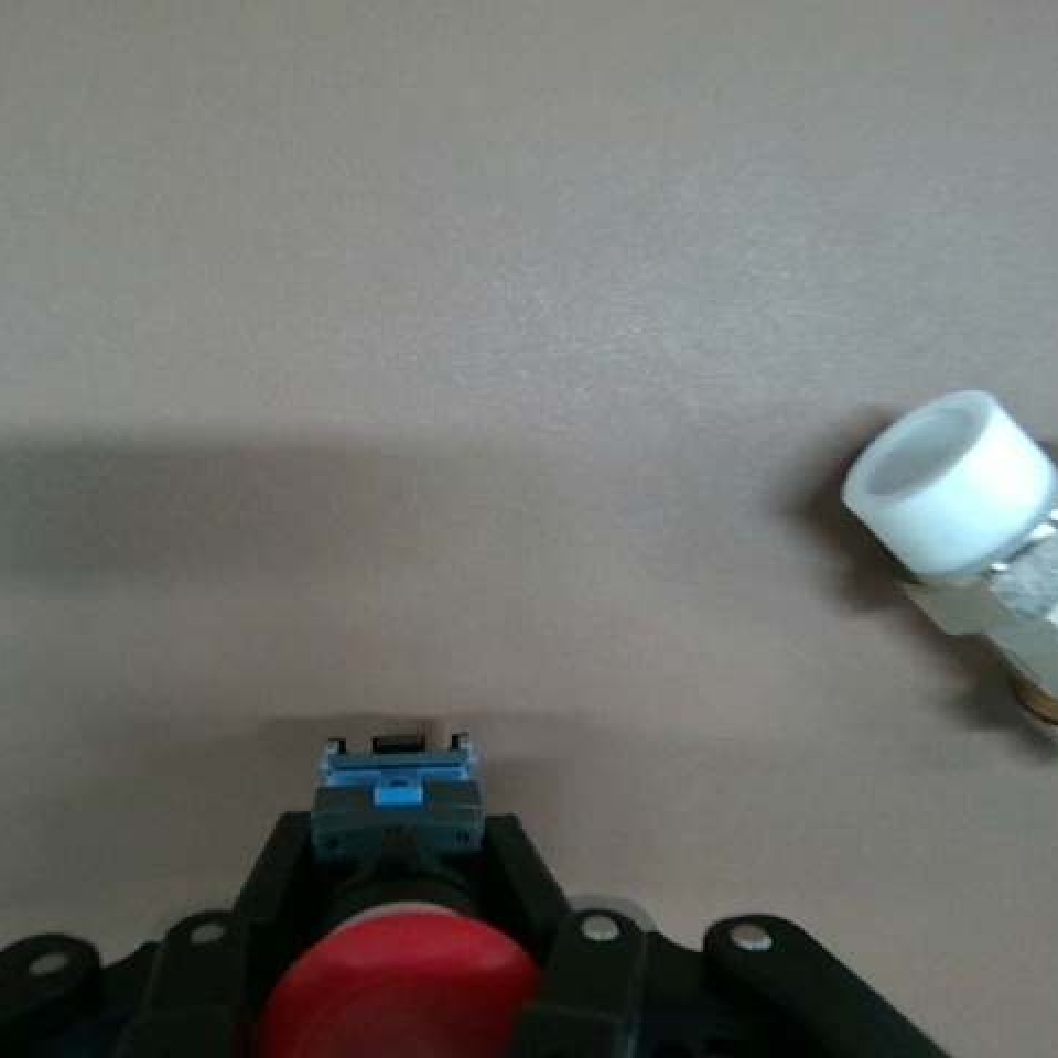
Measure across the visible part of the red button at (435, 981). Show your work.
True size ≈ 3.4 cm
Edges: (278, 981), (538, 981)
Apparent size = 538 − 278 = 260 px
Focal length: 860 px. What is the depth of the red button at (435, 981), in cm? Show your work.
Depth = focal length × true size / apparent size = 860 × 3.4 / 260 = 11.2 cm
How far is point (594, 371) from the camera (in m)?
0.189
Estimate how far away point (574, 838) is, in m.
0.205
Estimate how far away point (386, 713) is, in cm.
19.7
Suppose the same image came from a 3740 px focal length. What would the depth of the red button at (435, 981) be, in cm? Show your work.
Depth = focal length × true size / apparent size = 3740 × 3.4 / 260 = 48.9 cm
